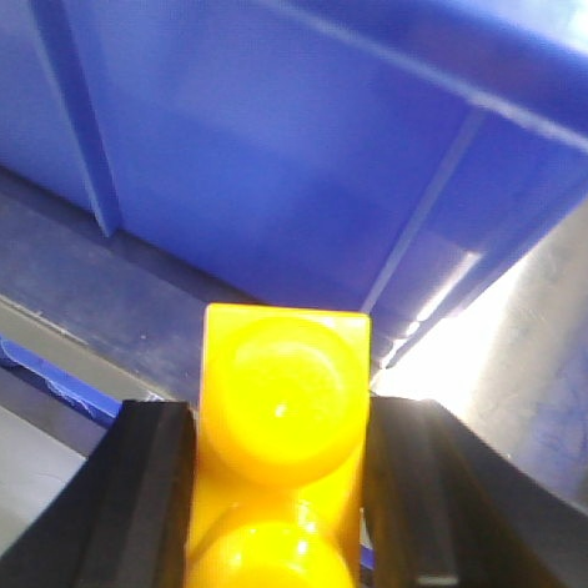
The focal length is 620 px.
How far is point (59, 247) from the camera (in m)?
0.235
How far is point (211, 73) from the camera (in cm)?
14.4
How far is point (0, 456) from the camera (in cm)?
101.9
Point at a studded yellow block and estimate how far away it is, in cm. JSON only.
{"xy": [282, 421], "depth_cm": 9.5}
